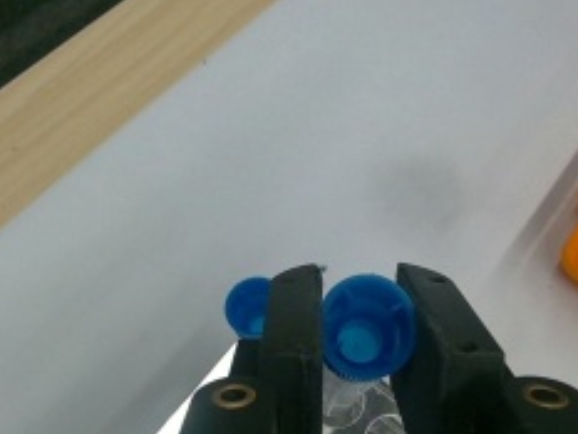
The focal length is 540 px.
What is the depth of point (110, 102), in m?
0.345
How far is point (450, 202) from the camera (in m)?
0.304
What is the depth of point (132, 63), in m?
0.359
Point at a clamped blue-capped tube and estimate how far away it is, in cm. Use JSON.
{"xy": [368, 306], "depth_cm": 9.5}
